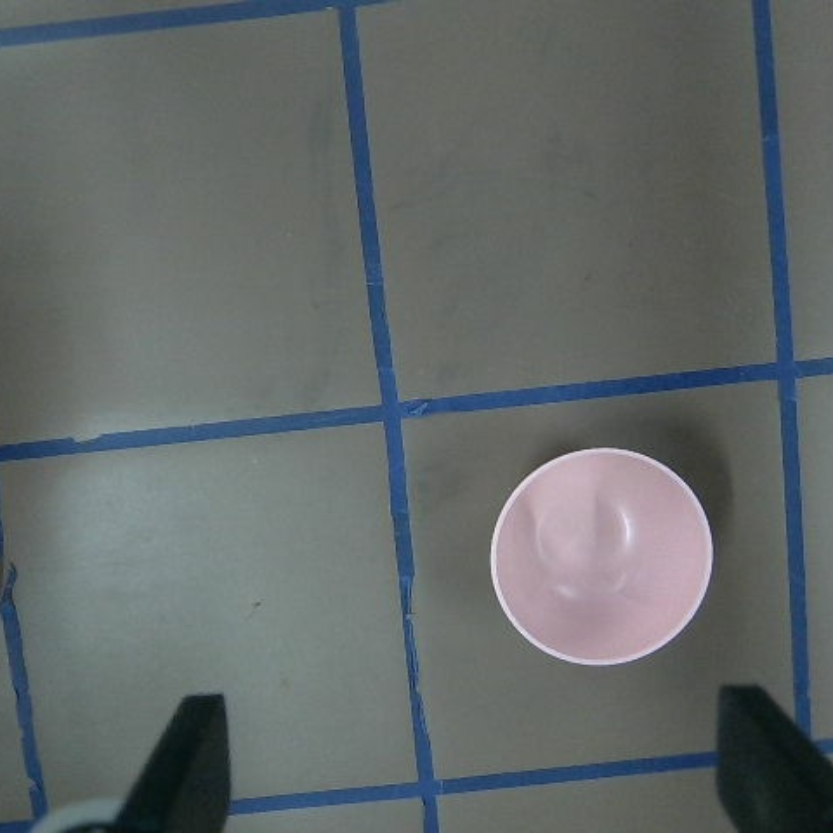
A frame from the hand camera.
Along the gripper's forward direction, how far do the fingertips have left to the bowl at 603,542, in millimeters? No need to be exact. Return JSON.
=> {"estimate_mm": 323}
Say whether the arm needs to shift left or right to align with the bowl at 603,542. Return JSON.
=> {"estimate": "right"}
